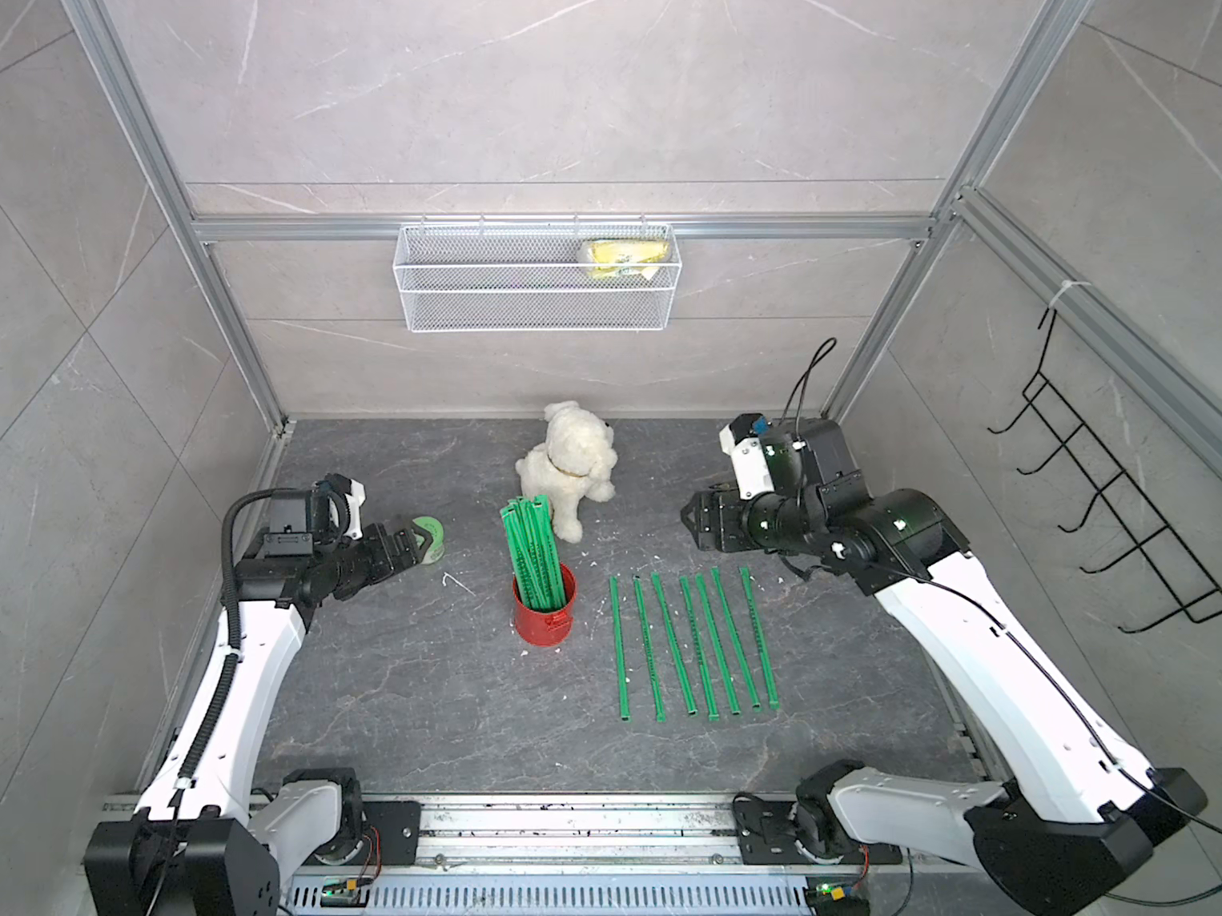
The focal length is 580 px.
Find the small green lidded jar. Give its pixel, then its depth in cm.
(431, 524), 100.4 cm
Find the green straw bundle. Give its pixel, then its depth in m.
(529, 520), 0.843 m
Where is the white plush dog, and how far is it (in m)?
(575, 464), 0.942 m
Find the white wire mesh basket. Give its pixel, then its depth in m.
(616, 276), 0.909 m
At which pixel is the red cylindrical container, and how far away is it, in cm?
(542, 628), 85.0 cm
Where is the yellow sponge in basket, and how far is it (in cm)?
(607, 259), 87.0 cm
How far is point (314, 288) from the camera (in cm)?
103.8
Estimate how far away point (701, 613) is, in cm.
94.9
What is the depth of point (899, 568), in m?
0.439
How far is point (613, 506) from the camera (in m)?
1.086
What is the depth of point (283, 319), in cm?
109.0
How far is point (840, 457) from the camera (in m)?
0.512
